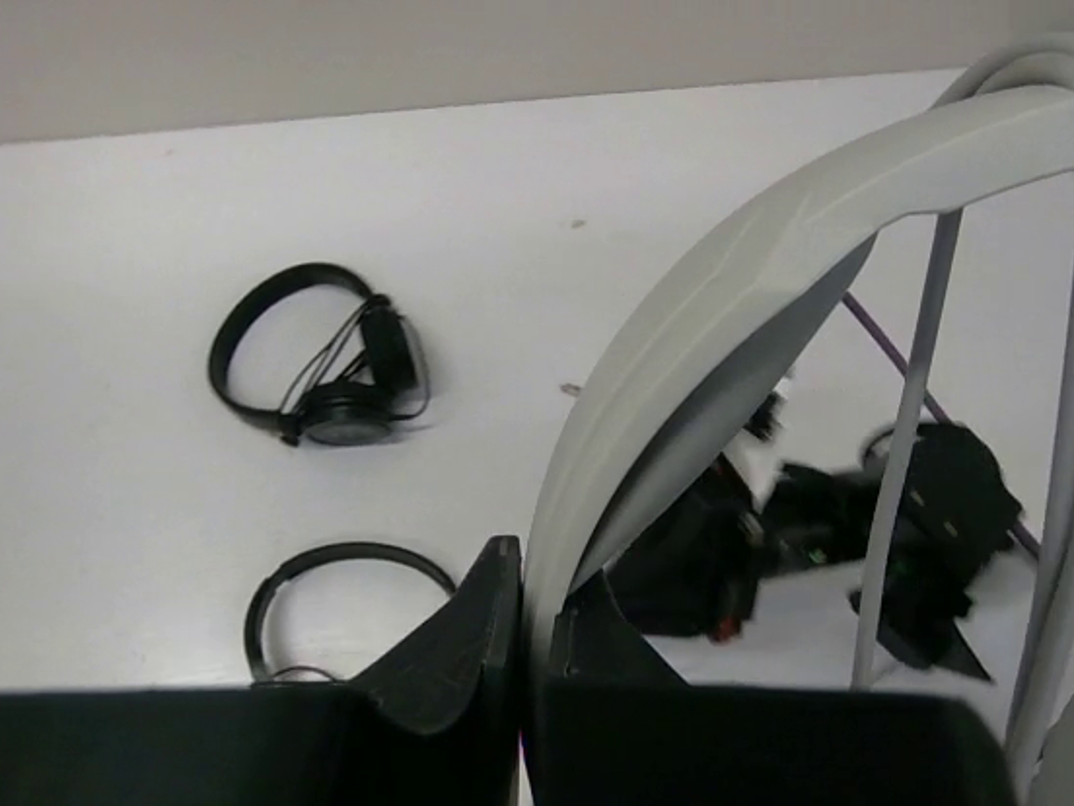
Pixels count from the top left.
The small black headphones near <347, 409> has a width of 14 centimetres.
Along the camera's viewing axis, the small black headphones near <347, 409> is 56 centimetres out.
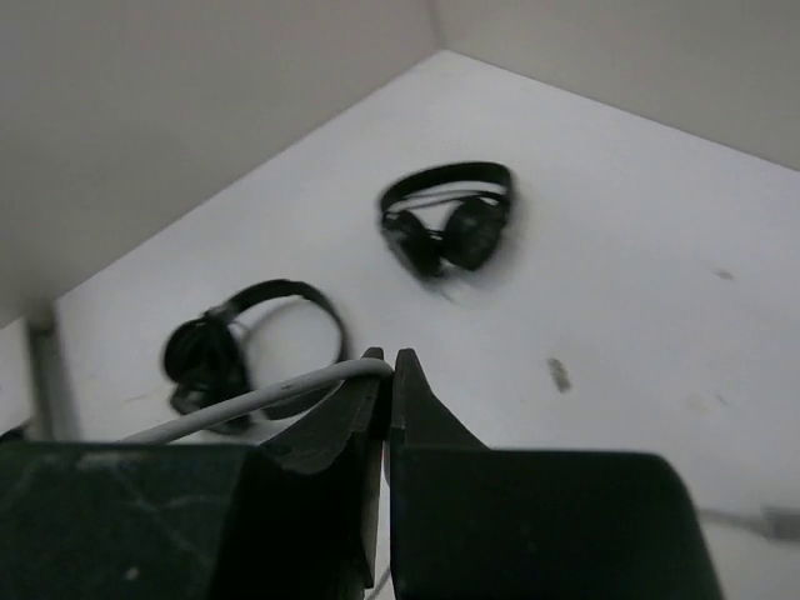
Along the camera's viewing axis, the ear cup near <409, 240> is 47 centimetres out.
